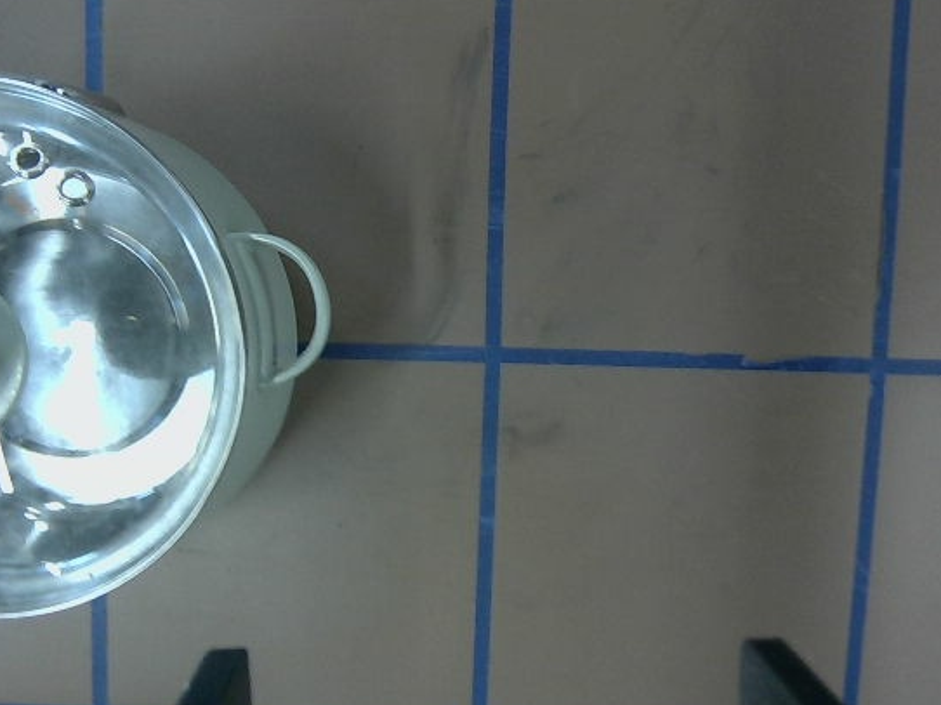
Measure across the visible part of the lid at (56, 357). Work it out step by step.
Physical size ≈ 23.1 cm
Edge pixels: (56, 94), (56, 608)
Apparent size = 608 - 94 = 514 px
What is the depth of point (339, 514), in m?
0.503
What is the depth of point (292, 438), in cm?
49.8
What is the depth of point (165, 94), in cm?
47.8
